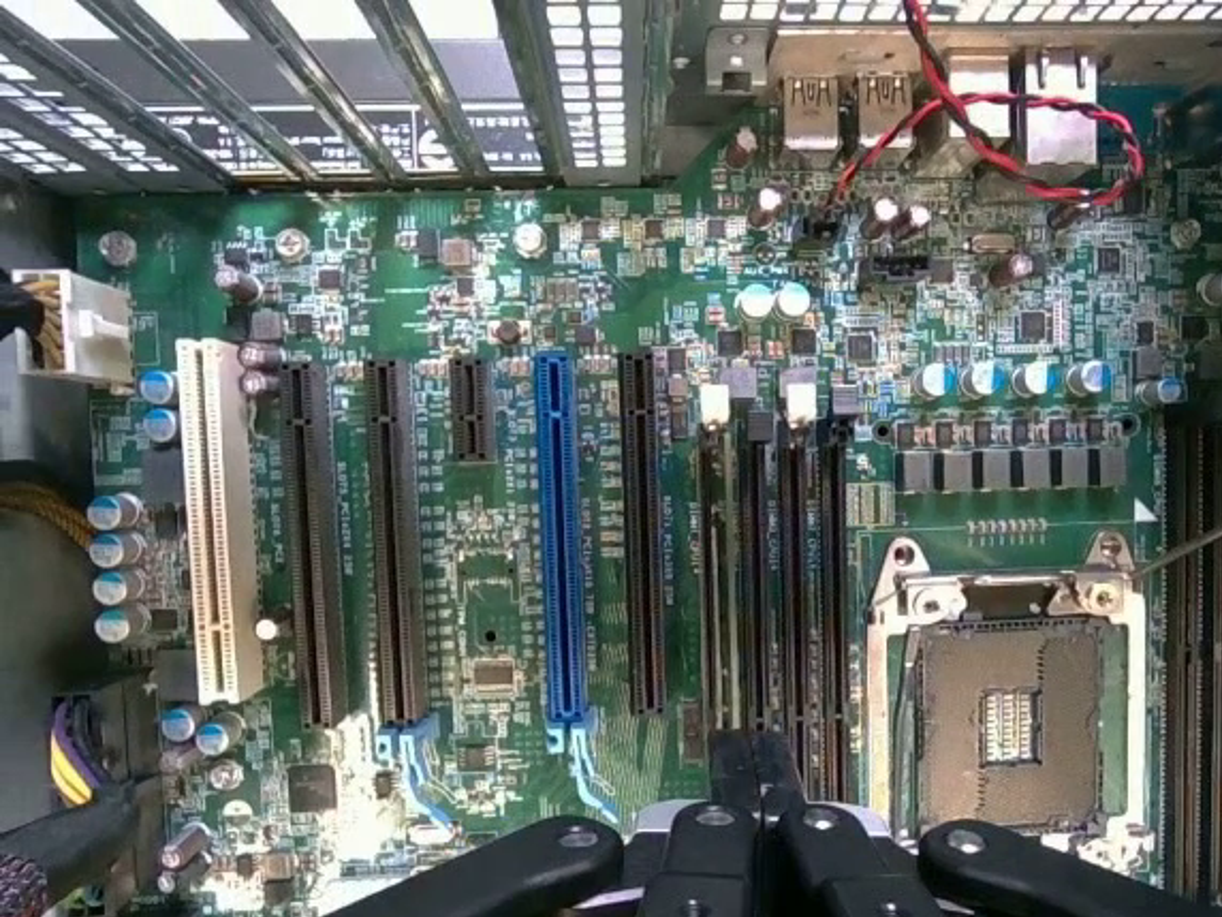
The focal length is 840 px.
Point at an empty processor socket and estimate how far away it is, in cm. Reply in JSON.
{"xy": [1007, 717], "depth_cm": 22.4}
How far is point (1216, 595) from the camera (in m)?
0.222
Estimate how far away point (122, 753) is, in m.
0.196
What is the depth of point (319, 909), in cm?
21.7
